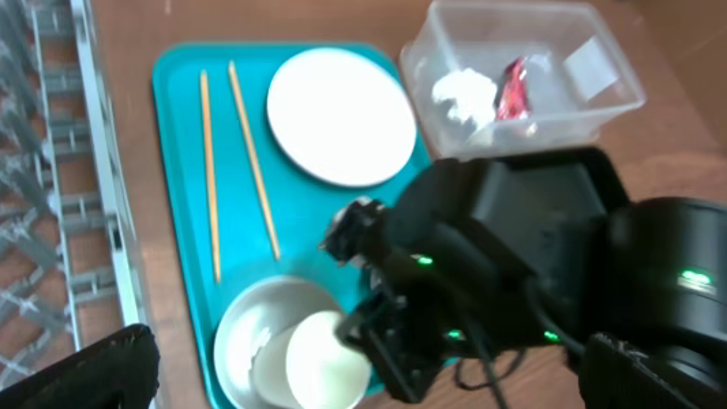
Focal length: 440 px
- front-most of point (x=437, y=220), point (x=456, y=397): Point (x=437, y=220).
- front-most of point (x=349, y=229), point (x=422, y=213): Point (x=422, y=213).
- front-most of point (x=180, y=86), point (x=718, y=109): Point (x=180, y=86).
